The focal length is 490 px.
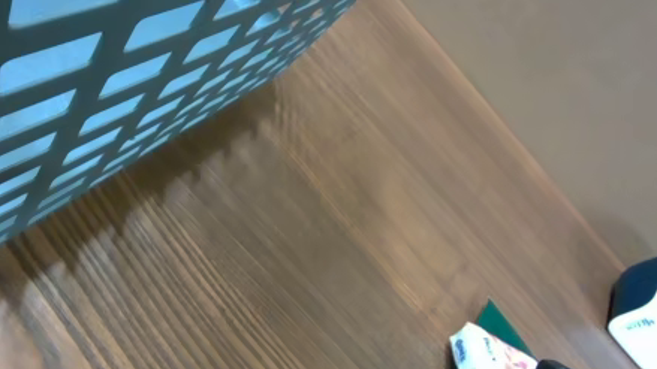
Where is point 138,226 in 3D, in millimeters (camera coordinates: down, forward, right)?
(27, 303, -124)

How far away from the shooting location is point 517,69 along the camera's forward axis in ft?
2.193

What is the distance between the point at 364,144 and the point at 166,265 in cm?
25.0

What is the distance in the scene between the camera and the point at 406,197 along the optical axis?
487 mm

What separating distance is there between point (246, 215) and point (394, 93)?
27.8 cm

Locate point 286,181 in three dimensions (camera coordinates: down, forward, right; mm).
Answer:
(-2, 401, -35)

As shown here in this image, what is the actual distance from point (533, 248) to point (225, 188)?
1.278 feet

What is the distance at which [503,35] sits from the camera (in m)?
0.658

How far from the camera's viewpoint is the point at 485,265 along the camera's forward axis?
511 mm

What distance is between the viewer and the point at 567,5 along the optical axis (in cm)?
61.2

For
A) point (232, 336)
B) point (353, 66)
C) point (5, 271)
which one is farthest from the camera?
point (353, 66)

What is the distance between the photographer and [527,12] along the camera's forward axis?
635 millimetres

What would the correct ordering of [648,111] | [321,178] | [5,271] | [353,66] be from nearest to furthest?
[5,271] → [321,178] → [353,66] → [648,111]

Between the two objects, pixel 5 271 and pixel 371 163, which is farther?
pixel 371 163

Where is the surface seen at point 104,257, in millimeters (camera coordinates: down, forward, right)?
(44, 279, -136)

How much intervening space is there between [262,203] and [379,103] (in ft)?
0.725

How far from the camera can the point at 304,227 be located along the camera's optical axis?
38.8 cm

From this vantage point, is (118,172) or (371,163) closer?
(118,172)

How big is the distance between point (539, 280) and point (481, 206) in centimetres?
10.3

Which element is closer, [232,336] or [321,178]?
[232,336]

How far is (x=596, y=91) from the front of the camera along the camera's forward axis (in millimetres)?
637

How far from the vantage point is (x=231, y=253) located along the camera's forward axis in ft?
1.100

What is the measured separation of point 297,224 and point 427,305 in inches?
5.53
